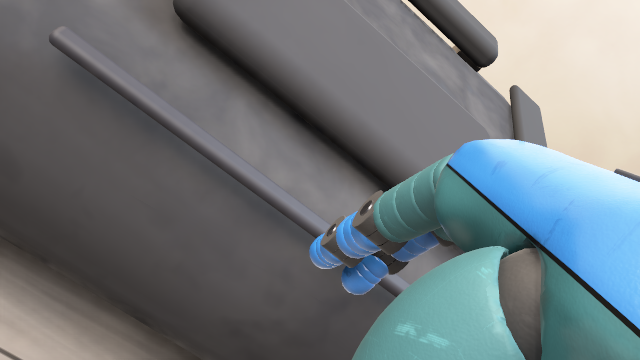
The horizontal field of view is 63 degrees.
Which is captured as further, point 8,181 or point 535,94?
point 535,94

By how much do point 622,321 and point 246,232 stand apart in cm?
22.5

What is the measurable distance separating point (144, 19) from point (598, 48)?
5.032 feet

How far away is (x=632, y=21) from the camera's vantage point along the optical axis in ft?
4.689

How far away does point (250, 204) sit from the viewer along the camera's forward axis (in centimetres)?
27.5

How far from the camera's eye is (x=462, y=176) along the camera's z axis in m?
0.118

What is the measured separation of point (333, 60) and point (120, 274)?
0.182m

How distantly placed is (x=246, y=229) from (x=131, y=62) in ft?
0.343

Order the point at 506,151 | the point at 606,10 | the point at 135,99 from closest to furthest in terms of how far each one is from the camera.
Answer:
the point at 506,151 → the point at 135,99 → the point at 606,10

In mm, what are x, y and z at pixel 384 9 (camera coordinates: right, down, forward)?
(65, -171, 520)

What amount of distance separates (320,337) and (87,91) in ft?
0.578

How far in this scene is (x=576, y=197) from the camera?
83mm

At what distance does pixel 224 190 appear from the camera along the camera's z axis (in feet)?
0.885

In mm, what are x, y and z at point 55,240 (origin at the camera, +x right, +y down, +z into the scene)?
(-135, 31, 265)

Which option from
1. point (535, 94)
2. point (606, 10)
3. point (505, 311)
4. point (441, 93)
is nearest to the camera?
point (505, 311)

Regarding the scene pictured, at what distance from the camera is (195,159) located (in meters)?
0.267

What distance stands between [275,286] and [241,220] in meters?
0.041

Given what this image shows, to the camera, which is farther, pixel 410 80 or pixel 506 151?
pixel 410 80

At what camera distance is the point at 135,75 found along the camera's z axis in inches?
10.43

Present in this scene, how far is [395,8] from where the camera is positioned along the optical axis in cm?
54.1

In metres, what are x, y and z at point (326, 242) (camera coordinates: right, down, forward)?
(0.002, 0.023, 0.191)

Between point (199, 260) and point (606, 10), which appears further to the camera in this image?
point (606, 10)

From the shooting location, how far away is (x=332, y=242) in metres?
0.190
